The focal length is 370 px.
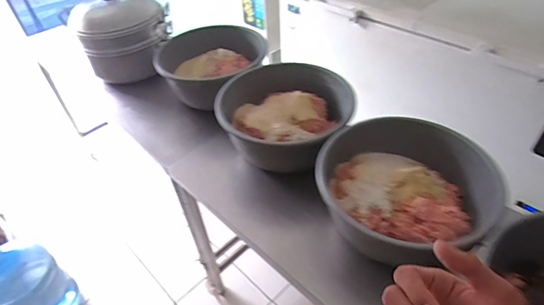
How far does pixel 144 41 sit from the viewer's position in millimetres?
1354

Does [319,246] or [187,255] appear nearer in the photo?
[319,246]

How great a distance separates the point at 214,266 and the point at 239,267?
300 mm

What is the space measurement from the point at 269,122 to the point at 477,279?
2.546ft

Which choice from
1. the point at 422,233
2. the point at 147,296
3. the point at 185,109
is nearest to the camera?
the point at 422,233

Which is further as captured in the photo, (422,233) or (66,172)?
(66,172)

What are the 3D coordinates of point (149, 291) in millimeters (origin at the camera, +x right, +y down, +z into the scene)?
(-559, 633, 1666)

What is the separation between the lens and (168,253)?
177.4 centimetres

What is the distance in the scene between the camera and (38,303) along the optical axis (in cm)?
143.6

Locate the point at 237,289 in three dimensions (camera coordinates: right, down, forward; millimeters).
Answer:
(-155, 610, 1627)

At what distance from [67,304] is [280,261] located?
52.53 inches

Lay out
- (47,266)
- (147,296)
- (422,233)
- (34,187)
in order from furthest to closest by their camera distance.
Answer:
(34,187), (147,296), (47,266), (422,233)

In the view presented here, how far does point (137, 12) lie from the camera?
1303 millimetres

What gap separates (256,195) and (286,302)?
2.680 feet

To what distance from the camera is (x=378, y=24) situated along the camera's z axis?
5.337 feet

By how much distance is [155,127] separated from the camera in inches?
47.68

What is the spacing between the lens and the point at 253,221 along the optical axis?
906mm

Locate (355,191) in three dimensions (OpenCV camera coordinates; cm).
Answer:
(19.5, 9.1, 85.0)

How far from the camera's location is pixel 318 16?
1.837m

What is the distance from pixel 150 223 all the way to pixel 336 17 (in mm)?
1397

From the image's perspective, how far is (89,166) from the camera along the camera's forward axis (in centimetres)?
224.7

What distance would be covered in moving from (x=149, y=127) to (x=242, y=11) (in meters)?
1.467
